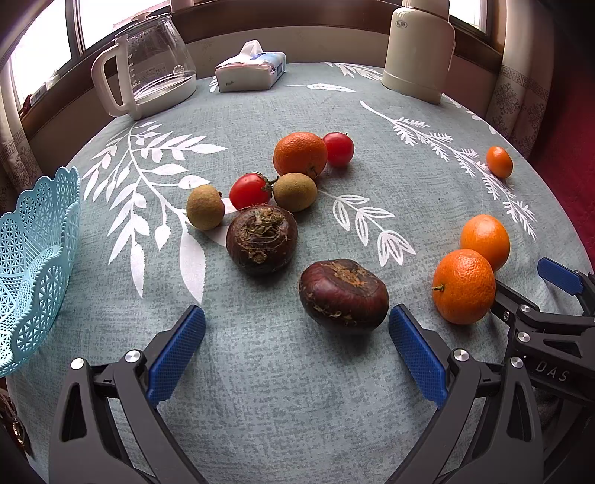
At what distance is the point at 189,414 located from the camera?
0.256 ft

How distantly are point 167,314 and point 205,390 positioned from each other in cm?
4.8

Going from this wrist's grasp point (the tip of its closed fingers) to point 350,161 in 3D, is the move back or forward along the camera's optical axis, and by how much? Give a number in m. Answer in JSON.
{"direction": "forward", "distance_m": 0.044}

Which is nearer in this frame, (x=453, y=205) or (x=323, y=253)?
(x=323, y=253)

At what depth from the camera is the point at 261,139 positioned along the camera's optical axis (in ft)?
0.673

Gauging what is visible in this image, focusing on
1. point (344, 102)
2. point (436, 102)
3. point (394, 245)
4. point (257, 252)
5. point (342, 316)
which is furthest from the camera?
point (436, 102)

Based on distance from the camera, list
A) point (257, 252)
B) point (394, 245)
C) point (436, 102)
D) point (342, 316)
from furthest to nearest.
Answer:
point (436, 102) → point (394, 245) → point (257, 252) → point (342, 316)

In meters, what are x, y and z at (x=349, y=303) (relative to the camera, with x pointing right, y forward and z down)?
(0.020, 0.084, 0.023)

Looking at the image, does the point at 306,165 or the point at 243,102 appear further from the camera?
the point at 243,102

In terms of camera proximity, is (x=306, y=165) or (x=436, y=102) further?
(x=436, y=102)

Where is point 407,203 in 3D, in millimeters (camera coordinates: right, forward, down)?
(84, 154, -30)

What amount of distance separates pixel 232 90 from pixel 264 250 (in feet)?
1.095

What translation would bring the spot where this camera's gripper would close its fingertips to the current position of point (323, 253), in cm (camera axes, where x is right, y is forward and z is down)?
(1.7, 0.3, -2.9)

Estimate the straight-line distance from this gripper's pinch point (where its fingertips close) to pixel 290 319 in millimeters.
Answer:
21

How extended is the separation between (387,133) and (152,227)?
0.243 meters

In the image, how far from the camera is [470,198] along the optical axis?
6.28 inches

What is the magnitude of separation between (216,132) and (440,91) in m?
0.399

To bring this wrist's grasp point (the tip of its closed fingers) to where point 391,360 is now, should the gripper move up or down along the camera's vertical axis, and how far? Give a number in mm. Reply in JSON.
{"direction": "down", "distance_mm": 21}

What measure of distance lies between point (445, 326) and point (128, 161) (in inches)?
12.92

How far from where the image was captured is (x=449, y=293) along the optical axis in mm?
91

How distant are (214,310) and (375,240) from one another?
10.3 cm

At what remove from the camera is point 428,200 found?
157mm

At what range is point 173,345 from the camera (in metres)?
0.077

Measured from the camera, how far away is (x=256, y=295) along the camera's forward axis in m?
0.119

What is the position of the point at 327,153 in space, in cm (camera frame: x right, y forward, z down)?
(2.3, 15.5, -6.5)

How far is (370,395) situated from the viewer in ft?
0.273

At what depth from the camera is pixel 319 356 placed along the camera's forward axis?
3.81 inches
